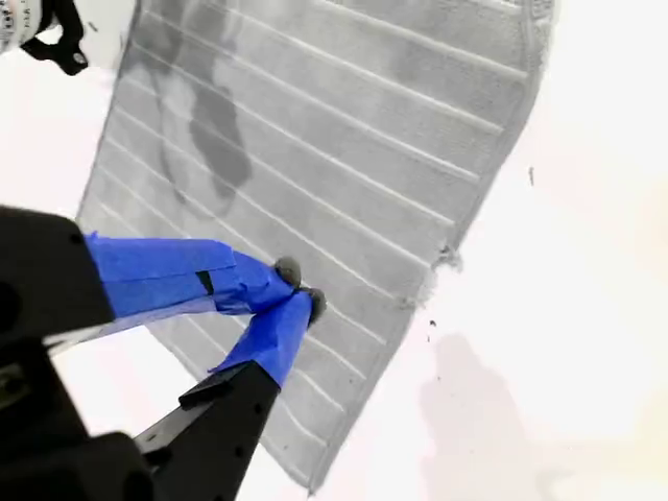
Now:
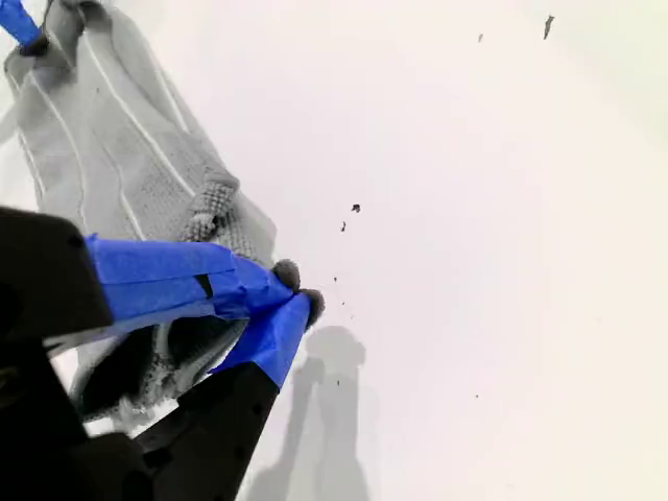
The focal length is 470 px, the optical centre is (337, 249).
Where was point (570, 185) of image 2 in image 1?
[581, 299]
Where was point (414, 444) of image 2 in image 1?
[530, 475]
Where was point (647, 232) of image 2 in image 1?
[637, 328]
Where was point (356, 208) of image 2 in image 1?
[432, 323]
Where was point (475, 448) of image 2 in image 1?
[568, 471]
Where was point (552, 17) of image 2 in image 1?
[533, 167]
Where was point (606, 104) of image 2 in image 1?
[590, 239]
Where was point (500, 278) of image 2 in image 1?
[553, 366]
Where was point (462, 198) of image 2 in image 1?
[510, 312]
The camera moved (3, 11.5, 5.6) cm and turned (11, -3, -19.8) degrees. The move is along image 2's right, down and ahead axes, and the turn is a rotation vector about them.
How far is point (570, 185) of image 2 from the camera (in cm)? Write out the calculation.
In image 1: (581, 299)
Lens distortion: small
With the camera's turn undone = (581, 299) rotated by (-11, 3, 19.8) degrees = (578, 488)
Shift in y = 488 − 185 = 303 px
Pixels from centre = 488 − 249 = 239 px
Depth = (focal length × move down − pixels from centre × move ahead) / shift = (470 × 11.5 − 239 × 5.6) / 303 = (5405 − 1338.4) / 303 = 4066.6 / 303 = 13.4 cm
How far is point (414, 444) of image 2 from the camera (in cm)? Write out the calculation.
In image 1: (530, 475)
Lens distortion: small
With the camera's turn undone = (530, 475) rotated by (-11, 3, 19.8) degrees = (468, 673)
Shift in y = 673 − 444 = 229 px
Pixels from centre = 673 − 249 = 424 px
Depth = (focal length × move down − pixels from centre × move ahead) / shift = (470 × 11.5 − 424 × 5.6) / 229 = (5405 − 2374.4) / 229 = 3030.6 / 229 = 13.2 cm
